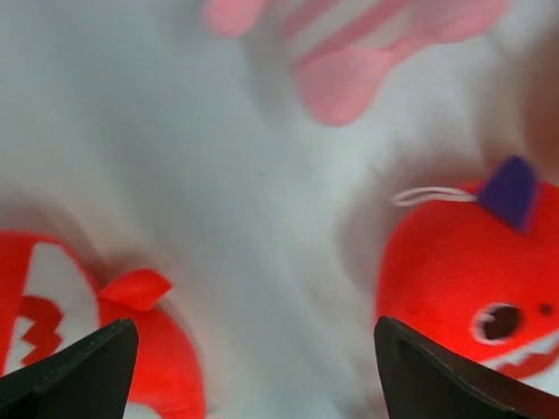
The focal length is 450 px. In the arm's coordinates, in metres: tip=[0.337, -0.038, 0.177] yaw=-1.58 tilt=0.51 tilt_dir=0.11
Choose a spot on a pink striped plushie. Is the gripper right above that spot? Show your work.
Pink striped plushie: at (345, 42)
Where the gripper would land: (271, 215)
Offset right in the picture ~ 0.035 m
Offset up in the picture ~ 0.096 m
Picture right, in the arm's axes = (cos(yaw), sin(yaw)) = (cos(-1.58), sin(-1.58)) = (-0.009, -1.000)
Picture up, in the arm's axes = (-sin(yaw), cos(yaw)) = (1.000, -0.009)
Move = offset right * picture right + offset up * picture up = 0.035 * (-0.009, -1.000) + 0.096 * (1.000, -0.009) = (0.096, -0.036) m
Goal = tip + move = (0.337, -0.038) + (0.096, -0.036) = (0.433, -0.074) m
Distance to move = sqrt(0.096**2 + (-0.036)**2) = 0.103 m
Lined up (within 0.02 m)? 0.103 >= 0.02, so no
